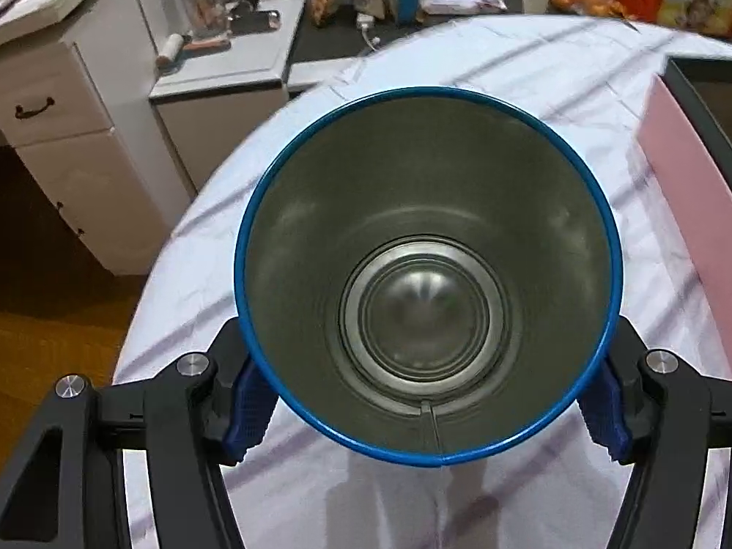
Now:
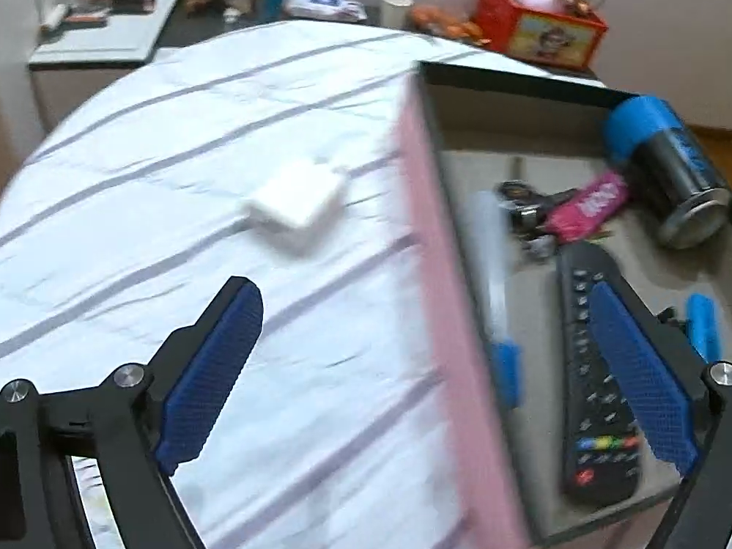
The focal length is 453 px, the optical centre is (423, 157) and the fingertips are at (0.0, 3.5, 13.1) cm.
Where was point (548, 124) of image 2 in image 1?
out of view
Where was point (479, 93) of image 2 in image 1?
out of view
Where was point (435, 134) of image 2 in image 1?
[726, 141]
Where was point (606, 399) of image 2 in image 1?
out of view
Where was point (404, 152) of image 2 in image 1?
[655, 168]
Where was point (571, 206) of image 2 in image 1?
out of view
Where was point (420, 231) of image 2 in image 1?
[705, 268]
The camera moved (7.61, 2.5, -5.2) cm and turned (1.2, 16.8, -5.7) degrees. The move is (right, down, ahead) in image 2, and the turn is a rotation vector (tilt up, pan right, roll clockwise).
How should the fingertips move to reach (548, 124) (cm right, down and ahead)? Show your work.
Match in image 1: out of view, so can't triangulate
Depth by eye ≈ 35.2 cm
Right of the camera ≈ 10.0 cm
Down from the camera ≈ -2.6 cm
Offset = (right, down, depth) - fingertips = (10.0, -2.6, 35.2) - (0.0, 3.5, 13.1) = (10.0, -6.1, 22.1) cm
If I closed now, would that point be between the fingertips? no
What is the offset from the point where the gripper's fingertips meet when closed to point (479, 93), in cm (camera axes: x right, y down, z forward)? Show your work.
Match in image 1: out of view, so can't triangulate
Depth by eye ≈ 32.3 cm
Right of the camera = (x - centre x) × depth / focal length = (479 - 423) × 32.3 / 453 = 4.0 cm
Down from the camera = (y - centre y) × depth / focal length = (93 - 157) × 32.3 / 453 = -4.6 cm
Offset = (right, down, depth) - fingertips = (4.0, -4.6, 32.3) - (0.0, 3.5, 13.1) = (4.0, -8.1, 19.2) cm
If I closed now, would that point be between the fingertips? no
